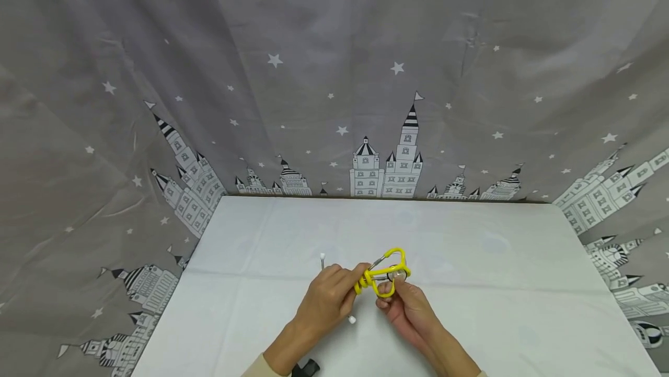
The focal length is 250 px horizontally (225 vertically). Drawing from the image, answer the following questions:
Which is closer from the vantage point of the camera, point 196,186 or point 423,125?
point 423,125

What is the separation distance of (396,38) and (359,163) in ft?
1.023

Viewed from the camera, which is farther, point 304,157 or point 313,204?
point 313,204

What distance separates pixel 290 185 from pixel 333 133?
243mm

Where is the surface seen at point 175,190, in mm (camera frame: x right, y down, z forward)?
(-399, 4, 593)

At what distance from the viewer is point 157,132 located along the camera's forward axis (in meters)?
0.519

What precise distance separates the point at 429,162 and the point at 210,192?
2.046 ft

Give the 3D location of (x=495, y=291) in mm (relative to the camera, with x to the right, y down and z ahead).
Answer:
(337, 257, 567)

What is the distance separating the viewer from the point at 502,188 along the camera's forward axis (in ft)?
2.225

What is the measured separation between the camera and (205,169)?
2.273 feet

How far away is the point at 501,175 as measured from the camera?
640mm

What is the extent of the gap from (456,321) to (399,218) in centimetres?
29.5

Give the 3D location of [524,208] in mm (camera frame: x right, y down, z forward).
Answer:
(522, 66, 736)

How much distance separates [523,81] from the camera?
17.28 inches

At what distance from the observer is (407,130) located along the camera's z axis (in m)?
0.573

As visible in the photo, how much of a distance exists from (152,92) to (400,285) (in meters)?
0.625

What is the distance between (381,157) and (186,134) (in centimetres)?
47.1

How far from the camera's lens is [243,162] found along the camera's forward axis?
686mm

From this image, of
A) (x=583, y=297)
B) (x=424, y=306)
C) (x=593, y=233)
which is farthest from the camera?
(x=593, y=233)

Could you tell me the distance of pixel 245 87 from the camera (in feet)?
1.552

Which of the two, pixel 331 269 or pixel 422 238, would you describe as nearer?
pixel 331 269

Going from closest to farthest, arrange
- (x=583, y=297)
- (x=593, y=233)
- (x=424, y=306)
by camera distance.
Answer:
(x=424, y=306) → (x=583, y=297) → (x=593, y=233)

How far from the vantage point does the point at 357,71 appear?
46.6cm
